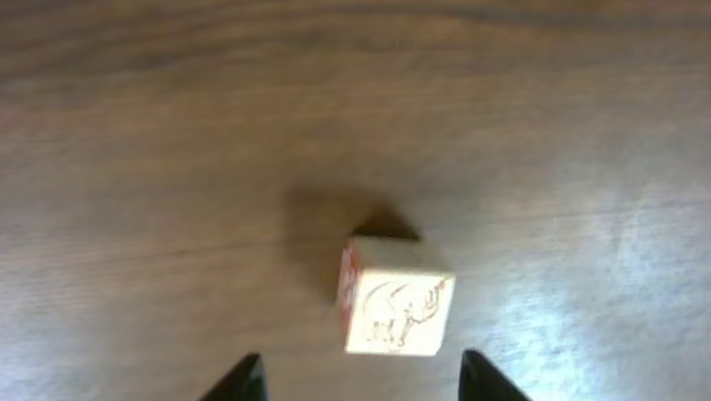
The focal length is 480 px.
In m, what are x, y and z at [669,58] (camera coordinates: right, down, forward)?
(0.117, -0.053, 0.175)

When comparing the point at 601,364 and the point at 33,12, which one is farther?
the point at 601,364

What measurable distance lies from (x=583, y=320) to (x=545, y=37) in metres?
0.116

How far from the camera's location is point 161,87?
153 mm

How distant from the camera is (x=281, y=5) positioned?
0.152 m

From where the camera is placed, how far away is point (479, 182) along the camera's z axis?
17.6 centimetres

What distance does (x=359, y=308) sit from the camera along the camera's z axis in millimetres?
150

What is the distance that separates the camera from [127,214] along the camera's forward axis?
16.1cm

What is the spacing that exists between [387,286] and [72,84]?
0.379 ft

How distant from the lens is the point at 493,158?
0.573 feet

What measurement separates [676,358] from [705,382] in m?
0.024

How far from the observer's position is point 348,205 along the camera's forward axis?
0.561 feet

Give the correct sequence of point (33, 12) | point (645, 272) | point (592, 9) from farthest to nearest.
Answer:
1. point (645, 272)
2. point (592, 9)
3. point (33, 12)

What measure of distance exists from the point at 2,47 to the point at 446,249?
6.22 inches

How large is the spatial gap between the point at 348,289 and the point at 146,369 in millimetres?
82

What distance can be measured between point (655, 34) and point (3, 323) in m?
0.252

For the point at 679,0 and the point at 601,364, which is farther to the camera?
the point at 601,364

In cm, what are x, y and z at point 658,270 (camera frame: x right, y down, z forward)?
(12.9, 3.0, 19.8)

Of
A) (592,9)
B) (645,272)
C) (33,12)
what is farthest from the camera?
(645,272)

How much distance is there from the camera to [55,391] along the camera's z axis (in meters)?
0.172

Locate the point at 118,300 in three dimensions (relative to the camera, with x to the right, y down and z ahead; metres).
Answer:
(-0.083, 0.035, 0.167)

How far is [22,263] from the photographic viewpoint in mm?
160
